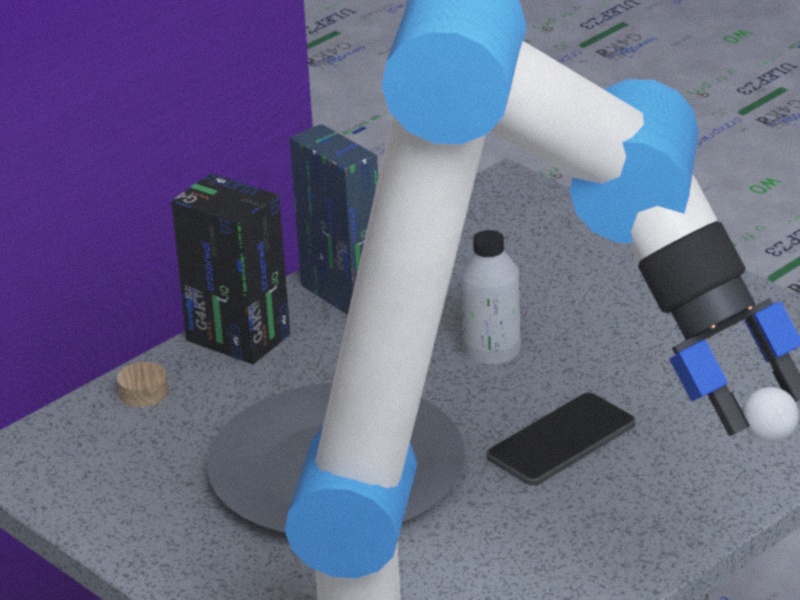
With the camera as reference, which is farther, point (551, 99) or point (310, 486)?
point (310, 486)

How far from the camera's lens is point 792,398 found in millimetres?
2029

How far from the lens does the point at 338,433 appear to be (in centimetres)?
207.4

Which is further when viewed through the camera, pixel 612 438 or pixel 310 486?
pixel 612 438

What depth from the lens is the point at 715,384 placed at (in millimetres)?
2013

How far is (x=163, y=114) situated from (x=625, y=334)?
2.219 feet

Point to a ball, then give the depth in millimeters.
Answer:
[770, 415], 2010 millimeters

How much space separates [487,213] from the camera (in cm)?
287.7

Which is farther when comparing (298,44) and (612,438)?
(298,44)

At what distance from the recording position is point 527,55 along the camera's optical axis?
6.278 ft

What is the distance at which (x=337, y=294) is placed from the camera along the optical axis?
2721 mm

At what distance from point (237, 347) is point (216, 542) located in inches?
11.46

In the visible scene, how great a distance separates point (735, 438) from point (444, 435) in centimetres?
27.4

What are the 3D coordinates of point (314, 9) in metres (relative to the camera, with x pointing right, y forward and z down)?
(-0.155, 4.860, -0.527)

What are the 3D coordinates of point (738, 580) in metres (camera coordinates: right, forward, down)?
(0.436, 3.451, 0.362)

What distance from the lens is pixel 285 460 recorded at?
251.3cm

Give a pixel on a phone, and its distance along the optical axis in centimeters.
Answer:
(560, 438), 251.6 centimeters

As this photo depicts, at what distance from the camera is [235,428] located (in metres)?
2.54

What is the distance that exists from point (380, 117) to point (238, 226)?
77.34 inches
